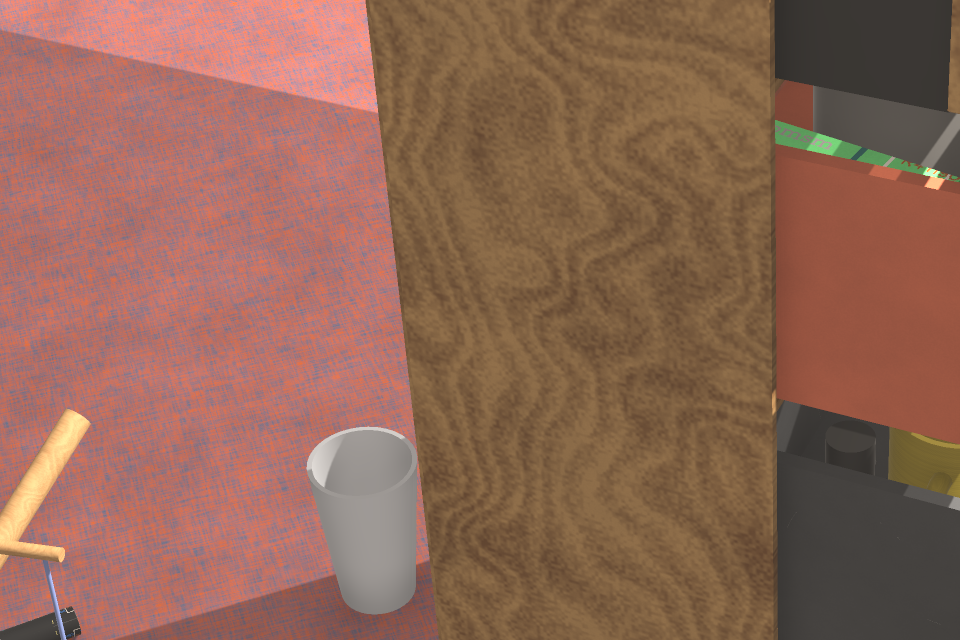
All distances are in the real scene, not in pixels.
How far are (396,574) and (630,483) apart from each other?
0.35 meters

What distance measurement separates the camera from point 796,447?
1379mm

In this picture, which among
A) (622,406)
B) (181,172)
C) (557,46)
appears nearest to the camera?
(557,46)

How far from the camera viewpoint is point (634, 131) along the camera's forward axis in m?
1.10

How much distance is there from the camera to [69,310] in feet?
6.05

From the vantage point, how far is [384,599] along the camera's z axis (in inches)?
61.63

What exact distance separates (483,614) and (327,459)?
0.24 meters

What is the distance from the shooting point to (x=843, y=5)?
1.03 metres

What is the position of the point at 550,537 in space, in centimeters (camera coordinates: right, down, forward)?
(3.5, 10.7, 127.9)

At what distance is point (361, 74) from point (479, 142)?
92.8 centimetres

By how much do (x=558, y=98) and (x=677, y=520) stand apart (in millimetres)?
231

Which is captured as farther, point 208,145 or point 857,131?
point 208,145

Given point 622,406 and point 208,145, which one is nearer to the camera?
point 622,406

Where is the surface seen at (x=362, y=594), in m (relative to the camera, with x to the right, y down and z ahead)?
(-0.071, 0.165, 1.563)

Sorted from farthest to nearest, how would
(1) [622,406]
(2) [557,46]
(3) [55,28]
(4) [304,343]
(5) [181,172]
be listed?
(3) [55,28], (5) [181,172], (4) [304,343], (1) [622,406], (2) [557,46]

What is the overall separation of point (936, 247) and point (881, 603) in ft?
0.69

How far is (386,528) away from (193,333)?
0.34 meters

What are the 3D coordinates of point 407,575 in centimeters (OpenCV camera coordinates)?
(-4.4, 15.4, 156.5)

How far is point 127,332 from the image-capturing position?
1.82 m

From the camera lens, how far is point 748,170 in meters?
1.09

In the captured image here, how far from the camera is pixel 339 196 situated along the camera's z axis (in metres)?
1.93

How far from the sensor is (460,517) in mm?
1302
